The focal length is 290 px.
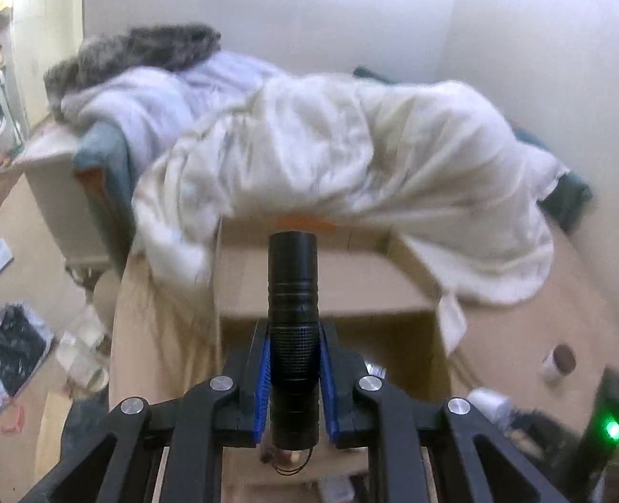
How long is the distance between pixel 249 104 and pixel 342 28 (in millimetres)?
1247

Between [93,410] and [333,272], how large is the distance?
71.9cm

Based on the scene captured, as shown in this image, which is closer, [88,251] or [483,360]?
[483,360]

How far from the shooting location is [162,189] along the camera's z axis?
1.460ft

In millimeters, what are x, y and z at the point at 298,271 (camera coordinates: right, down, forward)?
(-4, 8, 116)

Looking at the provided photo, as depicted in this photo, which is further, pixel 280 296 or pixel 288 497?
pixel 288 497

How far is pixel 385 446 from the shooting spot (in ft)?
0.183

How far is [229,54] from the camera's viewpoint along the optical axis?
798 millimetres

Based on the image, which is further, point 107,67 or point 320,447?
point 107,67

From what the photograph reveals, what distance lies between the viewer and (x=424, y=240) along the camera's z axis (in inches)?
22.18

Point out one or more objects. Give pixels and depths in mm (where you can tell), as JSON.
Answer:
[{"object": "small jar", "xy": [558, 361]}, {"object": "black flashlight", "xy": [293, 306], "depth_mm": 112}, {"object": "open cardboard box", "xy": [331, 278], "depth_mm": 414}]

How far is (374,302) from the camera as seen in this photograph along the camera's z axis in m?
0.368

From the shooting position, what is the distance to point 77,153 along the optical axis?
34.7 centimetres

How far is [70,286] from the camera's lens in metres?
0.894

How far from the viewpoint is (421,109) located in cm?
53.3

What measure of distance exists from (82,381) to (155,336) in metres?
0.588

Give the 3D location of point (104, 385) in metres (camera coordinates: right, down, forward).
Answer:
(-0.614, 0.411, 0.668)

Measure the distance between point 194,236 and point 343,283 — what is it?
22.8 cm
